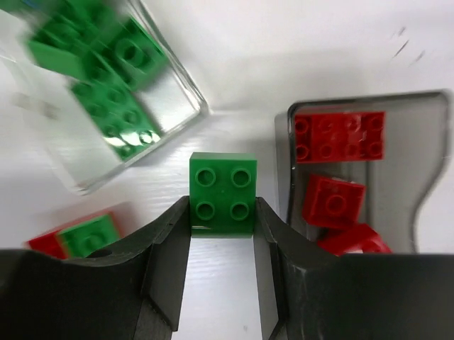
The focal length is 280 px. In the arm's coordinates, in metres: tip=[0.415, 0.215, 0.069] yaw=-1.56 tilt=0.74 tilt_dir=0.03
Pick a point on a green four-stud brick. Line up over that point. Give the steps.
Green four-stud brick: at (223, 185)
Spot straight below the gripper: (222, 203)
Offset right in the image ≈ 0.002 m
Offset up in the image ≈ 0.013 m
Image right, in the arm's axes = (cos(yaw), sin(yaw)) = (cos(-1.56), sin(-1.56)) = (0.011, -1.000)
Image up, in the arm's axes = (-sin(yaw), cos(yaw)) = (1.000, 0.011)
Move = offset right × image right + offset up × image up = 0.002 × (0.011, -1.000) + 0.013 × (1.000, 0.011) = (0.013, -0.002) m
Goal = tip + move = (0.415, 0.215) + (0.013, -0.002) = (0.428, 0.213) m
Distance to move = √(0.013² + (-0.002)²) = 0.013 m
Lined up before the move (within 0.02 m)? 0.013 < 0.02, so yes
